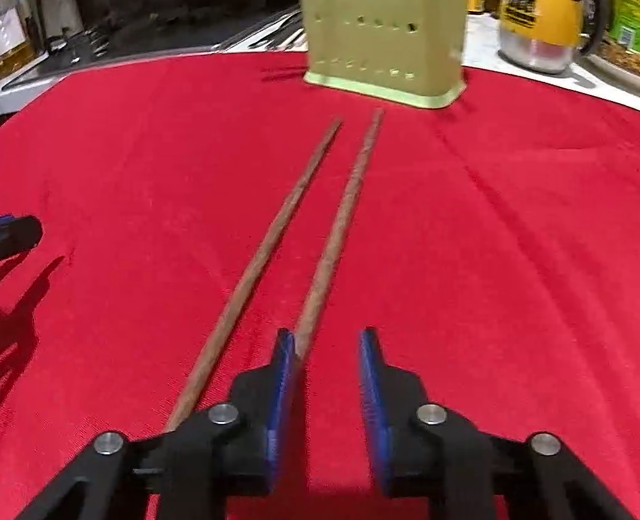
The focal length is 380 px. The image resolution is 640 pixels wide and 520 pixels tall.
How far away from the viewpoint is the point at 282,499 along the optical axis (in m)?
0.109

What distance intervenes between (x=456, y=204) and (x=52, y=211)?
0.911 feet

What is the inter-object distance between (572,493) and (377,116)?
26.5 centimetres

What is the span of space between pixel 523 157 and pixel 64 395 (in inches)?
11.86

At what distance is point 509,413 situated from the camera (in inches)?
4.80

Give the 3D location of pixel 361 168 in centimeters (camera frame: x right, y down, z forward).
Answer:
(2.5, -5.5, 22.2)

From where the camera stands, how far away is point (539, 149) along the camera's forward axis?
0.234m

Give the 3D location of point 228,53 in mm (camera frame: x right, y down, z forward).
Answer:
(-117, -259, 417)

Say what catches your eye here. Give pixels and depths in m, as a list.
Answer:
- yellow mug (542, 8): 0.290 m
- holder (384, 26): 0.249 m

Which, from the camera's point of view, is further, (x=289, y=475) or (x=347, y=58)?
(x=347, y=58)

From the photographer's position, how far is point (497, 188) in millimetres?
207

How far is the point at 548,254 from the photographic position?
0.171 m

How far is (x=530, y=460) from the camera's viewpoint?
0.061 m

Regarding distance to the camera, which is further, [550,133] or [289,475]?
[550,133]

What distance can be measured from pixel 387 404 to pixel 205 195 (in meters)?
0.177

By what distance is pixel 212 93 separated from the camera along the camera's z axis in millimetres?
328

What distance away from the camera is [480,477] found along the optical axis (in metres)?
0.057

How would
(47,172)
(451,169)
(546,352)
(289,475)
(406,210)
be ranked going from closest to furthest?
(289,475)
(546,352)
(406,210)
(451,169)
(47,172)
